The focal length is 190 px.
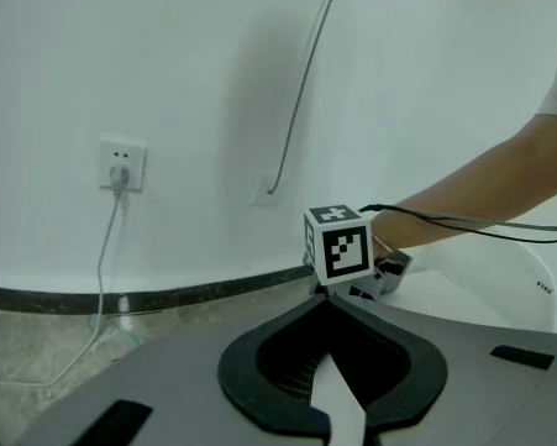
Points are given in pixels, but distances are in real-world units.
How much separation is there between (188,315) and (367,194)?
833 mm

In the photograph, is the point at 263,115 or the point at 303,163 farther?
the point at 303,163

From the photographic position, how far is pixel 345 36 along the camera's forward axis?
1.019ft

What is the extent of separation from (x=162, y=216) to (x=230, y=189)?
0.166m

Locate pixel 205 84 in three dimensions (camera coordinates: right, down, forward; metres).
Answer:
(-0.147, -0.248, 0.293)

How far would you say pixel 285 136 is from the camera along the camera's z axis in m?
0.434

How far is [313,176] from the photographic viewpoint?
555mm

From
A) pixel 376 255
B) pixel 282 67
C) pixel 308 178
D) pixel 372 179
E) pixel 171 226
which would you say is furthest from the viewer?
pixel 372 179

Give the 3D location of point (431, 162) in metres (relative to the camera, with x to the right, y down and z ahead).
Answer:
(0.677, -0.268, 0.626)

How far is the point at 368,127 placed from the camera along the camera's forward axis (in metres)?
0.535

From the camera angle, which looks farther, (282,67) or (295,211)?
(295,211)

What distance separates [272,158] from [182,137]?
0.212m

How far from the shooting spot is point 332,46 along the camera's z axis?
322 millimetres

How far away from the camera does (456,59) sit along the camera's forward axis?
1.423 feet

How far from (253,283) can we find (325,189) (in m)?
0.431

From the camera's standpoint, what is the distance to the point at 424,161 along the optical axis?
65.2cm

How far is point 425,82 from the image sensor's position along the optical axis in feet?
1.653
